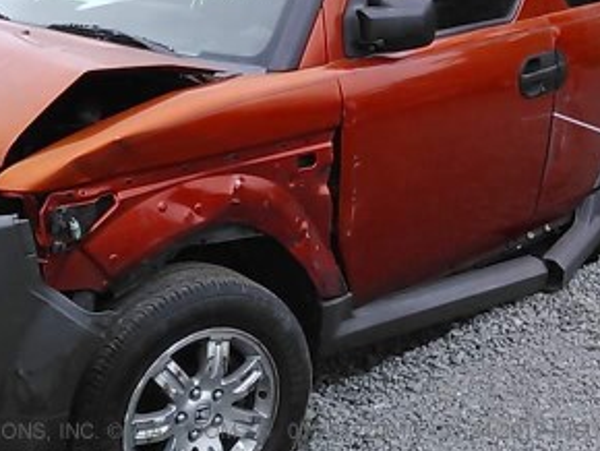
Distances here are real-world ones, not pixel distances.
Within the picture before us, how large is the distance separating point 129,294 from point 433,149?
4.14ft

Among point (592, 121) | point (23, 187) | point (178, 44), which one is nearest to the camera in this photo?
point (23, 187)

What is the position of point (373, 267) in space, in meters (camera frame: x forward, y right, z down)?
(3.59, 0.24, 0.14)

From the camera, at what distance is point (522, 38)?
3.98 m

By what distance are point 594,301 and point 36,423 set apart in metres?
2.71

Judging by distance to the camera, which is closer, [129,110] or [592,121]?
[129,110]

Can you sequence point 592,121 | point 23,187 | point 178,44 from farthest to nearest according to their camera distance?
point 592,121
point 178,44
point 23,187

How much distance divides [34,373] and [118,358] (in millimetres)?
211

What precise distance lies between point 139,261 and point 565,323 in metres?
2.19

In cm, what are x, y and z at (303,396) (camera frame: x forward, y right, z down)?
(325, 1, 50)

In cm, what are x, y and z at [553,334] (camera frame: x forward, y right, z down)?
(432, 99, 42)

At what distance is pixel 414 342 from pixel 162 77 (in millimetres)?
1735

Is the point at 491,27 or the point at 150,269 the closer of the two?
the point at 150,269

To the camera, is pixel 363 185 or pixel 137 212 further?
pixel 363 185

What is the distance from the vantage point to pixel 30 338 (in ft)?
8.73

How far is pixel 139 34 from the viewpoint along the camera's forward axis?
11.3 feet

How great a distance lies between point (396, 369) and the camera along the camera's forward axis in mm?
3996

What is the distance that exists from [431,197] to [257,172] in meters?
0.82

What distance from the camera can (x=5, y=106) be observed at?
8.92ft

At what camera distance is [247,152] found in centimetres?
307

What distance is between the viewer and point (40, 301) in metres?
2.66

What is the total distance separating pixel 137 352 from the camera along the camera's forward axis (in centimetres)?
279

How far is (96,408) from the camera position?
2757 mm
